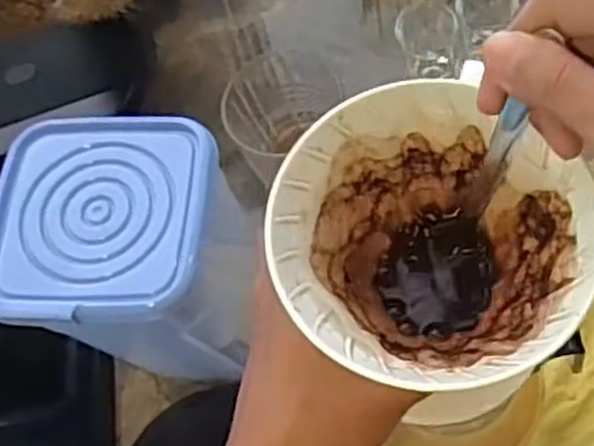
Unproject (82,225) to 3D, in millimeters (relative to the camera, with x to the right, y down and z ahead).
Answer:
(-99, 2, 405)

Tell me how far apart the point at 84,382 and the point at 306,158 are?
334 millimetres

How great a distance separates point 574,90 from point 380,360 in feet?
0.348

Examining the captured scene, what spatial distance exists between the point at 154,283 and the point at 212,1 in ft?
1.232

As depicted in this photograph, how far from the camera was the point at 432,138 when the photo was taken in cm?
29.6

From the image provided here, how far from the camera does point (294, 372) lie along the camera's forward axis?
29.5cm

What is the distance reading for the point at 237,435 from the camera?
0.323m

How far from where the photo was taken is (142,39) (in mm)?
684

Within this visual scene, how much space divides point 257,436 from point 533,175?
0.145 meters

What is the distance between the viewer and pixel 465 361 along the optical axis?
10.21 inches

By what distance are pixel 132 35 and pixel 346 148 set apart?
1.438 ft

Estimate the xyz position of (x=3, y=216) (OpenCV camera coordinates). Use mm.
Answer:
(-135, -3, 411)

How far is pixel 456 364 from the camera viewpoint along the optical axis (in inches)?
10.16

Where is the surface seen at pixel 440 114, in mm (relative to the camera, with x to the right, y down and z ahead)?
(55, -41, 290)

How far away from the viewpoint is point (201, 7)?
696 millimetres

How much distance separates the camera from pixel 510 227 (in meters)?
0.295

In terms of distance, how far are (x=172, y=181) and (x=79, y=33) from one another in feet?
1.098

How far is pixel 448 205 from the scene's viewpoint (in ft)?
1.026
